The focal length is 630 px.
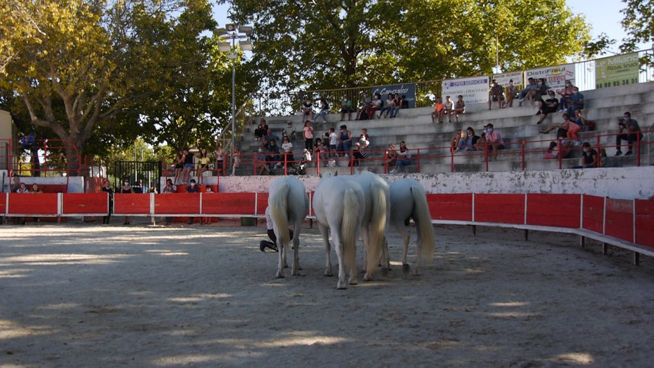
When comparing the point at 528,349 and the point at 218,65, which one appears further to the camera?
the point at 218,65

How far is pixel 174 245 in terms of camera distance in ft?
51.5

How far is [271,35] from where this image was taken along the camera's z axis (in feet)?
129

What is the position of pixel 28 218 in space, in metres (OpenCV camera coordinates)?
(-12.18, 1.40, 25.59)

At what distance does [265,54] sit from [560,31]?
1938cm

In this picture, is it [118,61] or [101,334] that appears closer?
[101,334]

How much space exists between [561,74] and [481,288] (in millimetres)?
20096

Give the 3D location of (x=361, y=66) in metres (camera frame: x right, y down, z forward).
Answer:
(2.21, -7.57, 40.38)

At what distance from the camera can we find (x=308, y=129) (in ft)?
94.3

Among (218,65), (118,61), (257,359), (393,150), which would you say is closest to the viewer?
(257,359)

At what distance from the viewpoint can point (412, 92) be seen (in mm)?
31328

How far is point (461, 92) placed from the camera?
29688mm

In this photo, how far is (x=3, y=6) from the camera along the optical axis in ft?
92.2

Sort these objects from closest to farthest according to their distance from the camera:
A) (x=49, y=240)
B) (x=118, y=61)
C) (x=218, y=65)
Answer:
(x=49, y=240) < (x=118, y=61) < (x=218, y=65)

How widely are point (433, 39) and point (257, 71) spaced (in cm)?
1113

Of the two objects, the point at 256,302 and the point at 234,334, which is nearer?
the point at 234,334

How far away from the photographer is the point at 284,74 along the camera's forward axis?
39.6 meters

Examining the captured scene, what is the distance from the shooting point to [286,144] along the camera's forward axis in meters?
27.9

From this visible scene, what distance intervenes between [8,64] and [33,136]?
359 cm

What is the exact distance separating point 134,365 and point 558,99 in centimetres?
2361

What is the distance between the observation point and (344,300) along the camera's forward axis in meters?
8.24

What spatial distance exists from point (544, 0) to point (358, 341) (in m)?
39.7

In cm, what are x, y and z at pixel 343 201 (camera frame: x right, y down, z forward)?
(25, 25, 905)
